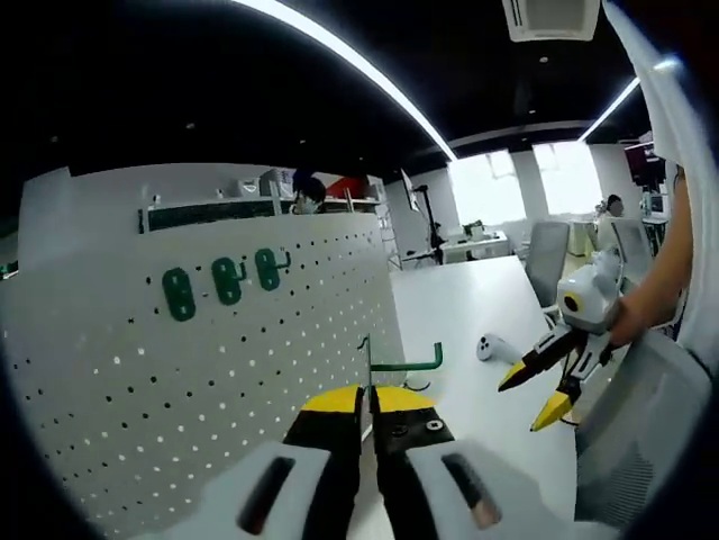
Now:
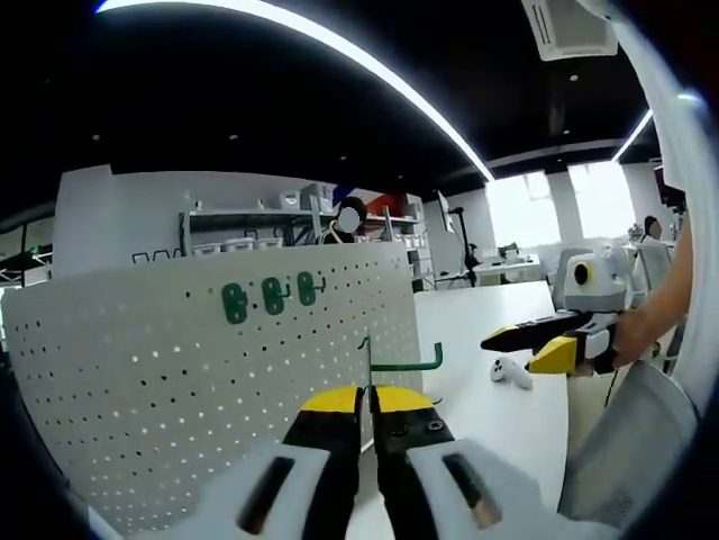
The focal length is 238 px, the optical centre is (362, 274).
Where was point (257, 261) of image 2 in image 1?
[206, 238]
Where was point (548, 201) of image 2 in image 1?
[512, 179]
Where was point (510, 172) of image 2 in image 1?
[473, 151]
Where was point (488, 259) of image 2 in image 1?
[453, 237]
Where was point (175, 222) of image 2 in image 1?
[135, 220]
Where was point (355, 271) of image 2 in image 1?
[324, 247]
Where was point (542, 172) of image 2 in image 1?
[505, 151]
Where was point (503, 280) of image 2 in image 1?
[470, 257]
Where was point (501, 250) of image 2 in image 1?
[466, 227]
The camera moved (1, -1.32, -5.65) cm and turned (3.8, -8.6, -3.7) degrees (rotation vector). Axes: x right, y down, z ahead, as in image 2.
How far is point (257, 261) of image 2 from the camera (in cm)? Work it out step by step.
Match in image 1: (206, 238)
Lens distortion: too large to triangulate
Depth ~ 26.1 cm
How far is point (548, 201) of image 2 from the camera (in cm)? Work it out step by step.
Match in image 1: (512, 179)
Lens distortion: too large to triangulate
Depth ~ 409.8 cm
